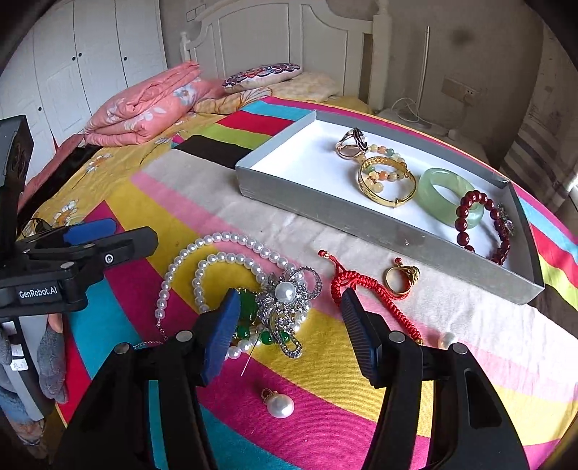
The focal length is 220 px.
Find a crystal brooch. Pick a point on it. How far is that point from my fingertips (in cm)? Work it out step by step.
Where the fingertips would meet: pixel (292, 300), depth ≈ 12.9 cm
Crystal brooch: pixel (289, 293), depth ≈ 12.0 cm
Forward = object depth − fingertip depth = 12.0 − 12.9 = -0.9 cm
Right of the fingertips ≈ -0.2 cm
Down from the fingertips ≈ -0.6 cm
Straight-line distance = √(forward² + right² + down²) = √((-0.9)² + (-0.2)² + (-0.6)²) = 1.1 cm
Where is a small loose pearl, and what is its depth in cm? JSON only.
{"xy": [446, 340], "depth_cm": 10.1}
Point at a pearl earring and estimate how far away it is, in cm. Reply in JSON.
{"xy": [280, 405], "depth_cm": 8.7}
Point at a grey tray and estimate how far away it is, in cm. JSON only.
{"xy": [325, 213], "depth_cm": 16.3}
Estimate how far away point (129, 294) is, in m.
0.138
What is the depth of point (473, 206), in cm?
15.6
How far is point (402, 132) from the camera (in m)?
0.233
